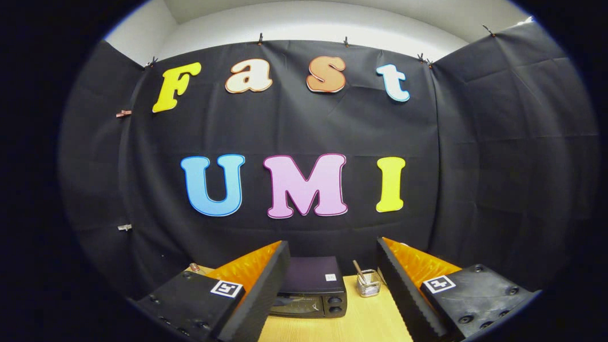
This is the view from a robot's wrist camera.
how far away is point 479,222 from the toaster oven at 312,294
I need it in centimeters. 87.1 centimetres.
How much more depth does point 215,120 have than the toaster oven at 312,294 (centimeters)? 42.1 centimetres.
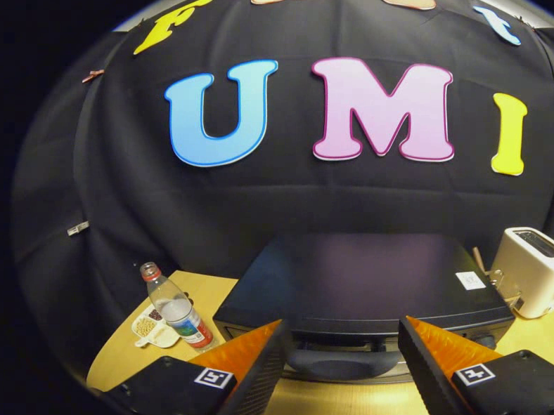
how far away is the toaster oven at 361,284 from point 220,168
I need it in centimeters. 48.0 centimetres.
